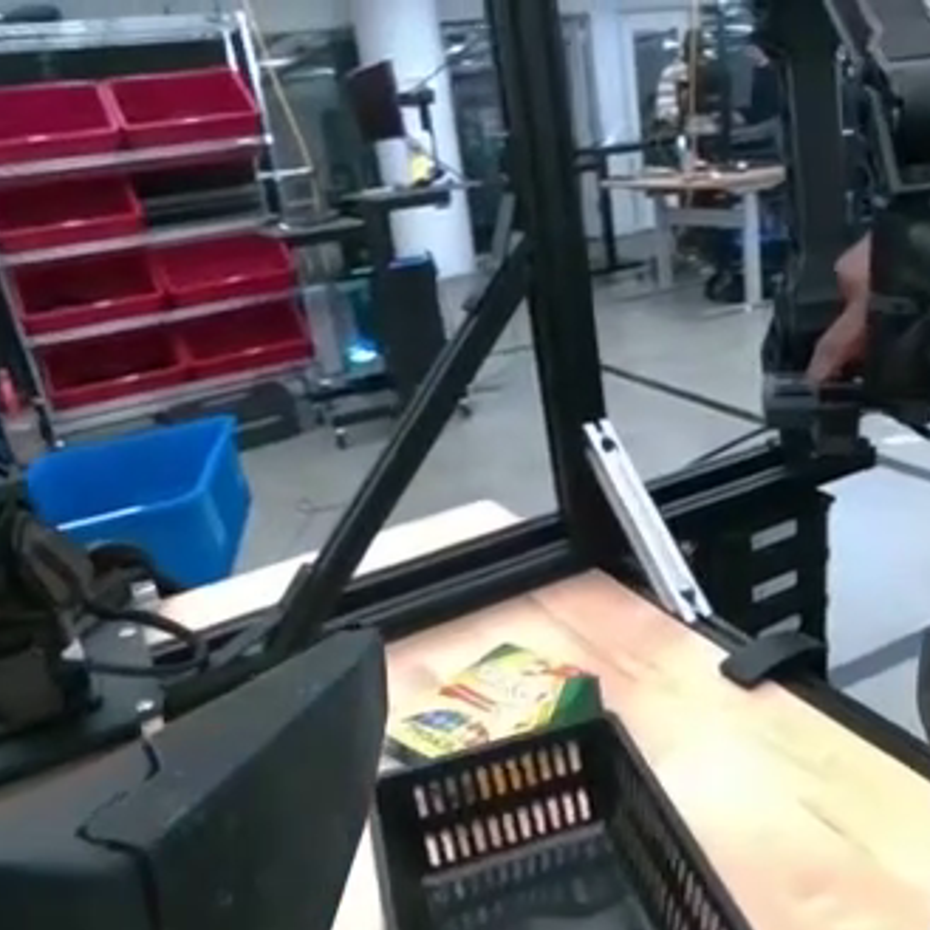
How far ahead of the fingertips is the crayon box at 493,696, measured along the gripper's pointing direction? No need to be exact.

Only counting the approach direction, the crayon box at 493,696 is forward of the fingertip plane by 32 centimeters.

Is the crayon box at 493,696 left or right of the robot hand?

Aligning the TCP with the crayon box at 493,696 requires a shift to the left.

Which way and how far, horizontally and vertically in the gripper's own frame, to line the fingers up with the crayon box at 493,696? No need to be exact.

To line the gripper up with the crayon box at 493,696 in its own frame, it should move 6 centimeters to the left and 20 centimeters down.

